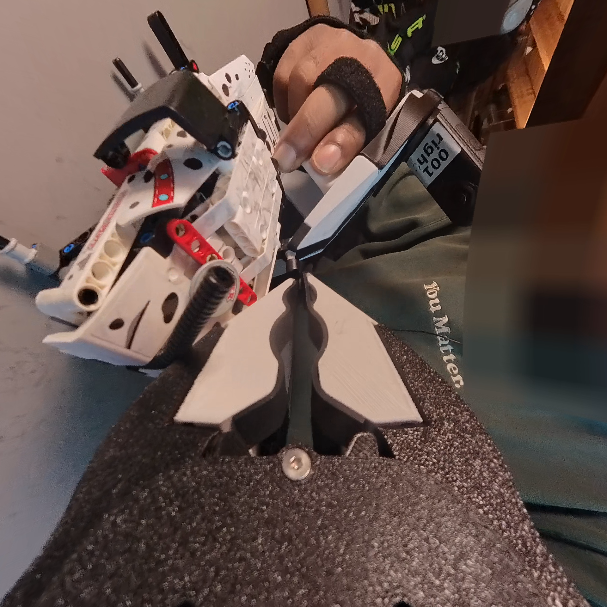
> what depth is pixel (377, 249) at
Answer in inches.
15.3 in
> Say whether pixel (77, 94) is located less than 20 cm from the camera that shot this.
yep
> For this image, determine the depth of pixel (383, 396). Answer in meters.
0.070 m
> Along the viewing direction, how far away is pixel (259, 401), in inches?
2.7 in
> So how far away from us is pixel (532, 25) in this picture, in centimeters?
448.5 cm
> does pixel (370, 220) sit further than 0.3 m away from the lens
yep
